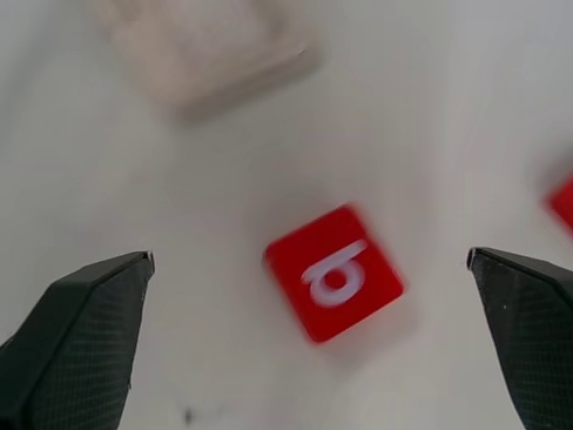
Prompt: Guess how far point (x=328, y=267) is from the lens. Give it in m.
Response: It's roughly 0.131 m from the lens.

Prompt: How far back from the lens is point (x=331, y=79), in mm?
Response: 170 mm or so.

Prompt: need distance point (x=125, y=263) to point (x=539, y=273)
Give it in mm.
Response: My estimate is 77 mm.

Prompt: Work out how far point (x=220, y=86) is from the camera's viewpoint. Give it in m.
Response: Roughly 0.164 m.

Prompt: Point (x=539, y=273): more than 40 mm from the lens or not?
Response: yes

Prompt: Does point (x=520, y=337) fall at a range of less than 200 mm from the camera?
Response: yes

